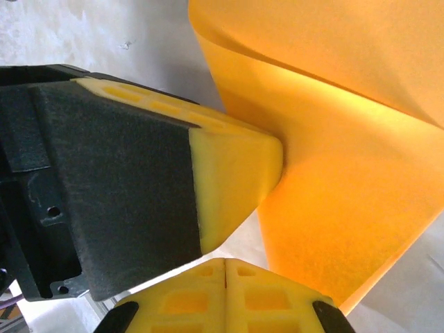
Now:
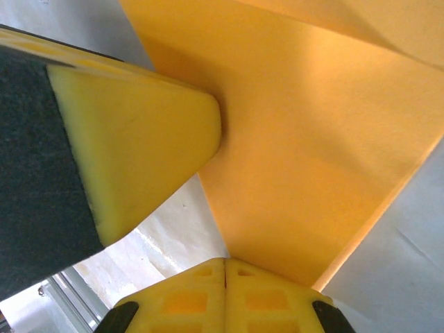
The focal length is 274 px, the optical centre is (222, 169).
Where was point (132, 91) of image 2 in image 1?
[233, 145]
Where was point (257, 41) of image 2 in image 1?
[317, 103]
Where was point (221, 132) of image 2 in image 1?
[279, 168]
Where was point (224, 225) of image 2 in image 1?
[275, 243]
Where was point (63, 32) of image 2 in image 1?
[138, 74]
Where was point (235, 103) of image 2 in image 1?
[294, 146]
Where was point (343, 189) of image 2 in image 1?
[383, 220]
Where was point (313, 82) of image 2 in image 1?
[362, 138]
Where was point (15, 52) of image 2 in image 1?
[165, 121]
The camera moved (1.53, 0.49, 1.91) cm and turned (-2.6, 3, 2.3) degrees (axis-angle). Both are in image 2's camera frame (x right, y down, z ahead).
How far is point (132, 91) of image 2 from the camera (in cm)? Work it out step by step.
Match in image 1: (233, 145)
Lens distortion: small
With the camera's turn undone = (233, 145) rotated by (2.6, -3, -2.3) degrees = (217, 132)
Disparity in x = 217 - 132 = 85 px
Pixels from centre = 217 - 222 = -5 px
Depth = (focal length * move right - pixels from centre * move ahead) / disparity = (274 * 1.53 - (-5) * 1.91) / 85 = (419.22 - (-9.55)) / 85 = 428.77 / 85 = 5.0 cm
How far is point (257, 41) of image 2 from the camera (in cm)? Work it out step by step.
Match in image 1: (317, 103)
Lens distortion: small
With the camera's turn undone = (317, 103) rotated by (2.6, -3, -2.3) degrees = (299, 87)
Disparity in y = 87 - 41 = 46 px
Pixels from centre = 87 - 169 = -82 px
Depth = (focal length * move down - pixels from centre * move ahead) / disparity = (274 * 0.49 - (-82) * 1.91) / 46 = (134.26 - (-156.62)) / 46 = 290.88 / 46 = 6.3 cm
